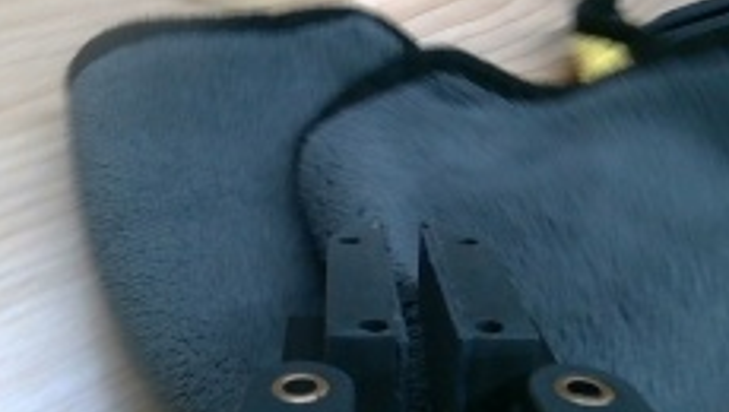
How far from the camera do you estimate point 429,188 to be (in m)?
0.171

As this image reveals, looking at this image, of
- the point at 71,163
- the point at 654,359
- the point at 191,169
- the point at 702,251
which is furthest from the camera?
the point at 71,163

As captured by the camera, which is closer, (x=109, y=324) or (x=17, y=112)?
(x=109, y=324)

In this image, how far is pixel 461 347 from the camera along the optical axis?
7.8 cm

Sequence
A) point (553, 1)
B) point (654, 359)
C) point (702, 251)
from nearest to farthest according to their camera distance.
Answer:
point (654, 359) → point (702, 251) → point (553, 1)

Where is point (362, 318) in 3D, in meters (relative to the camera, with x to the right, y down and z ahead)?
(0.000, 0.013, 0.081)

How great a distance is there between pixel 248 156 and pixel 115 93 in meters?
0.042

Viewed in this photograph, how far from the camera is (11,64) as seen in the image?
0.713 ft

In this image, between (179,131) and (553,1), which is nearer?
(179,131)

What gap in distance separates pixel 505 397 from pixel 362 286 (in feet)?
0.075

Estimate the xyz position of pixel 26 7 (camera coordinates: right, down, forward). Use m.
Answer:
(-0.117, -0.069, 0.237)

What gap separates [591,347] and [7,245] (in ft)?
0.473

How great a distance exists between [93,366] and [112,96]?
0.073m

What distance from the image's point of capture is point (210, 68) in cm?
19.9

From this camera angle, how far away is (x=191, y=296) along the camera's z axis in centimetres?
14.9

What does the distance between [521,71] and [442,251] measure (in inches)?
8.18

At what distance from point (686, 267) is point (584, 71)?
162 millimetres

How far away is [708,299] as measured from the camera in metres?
0.141

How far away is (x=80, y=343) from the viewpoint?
0.536ft

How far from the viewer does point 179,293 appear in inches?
5.88

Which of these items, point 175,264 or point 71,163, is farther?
point 71,163

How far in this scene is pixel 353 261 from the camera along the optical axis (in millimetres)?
97

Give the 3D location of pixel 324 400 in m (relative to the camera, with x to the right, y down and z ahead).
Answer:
(-0.004, 0.020, 0.069)
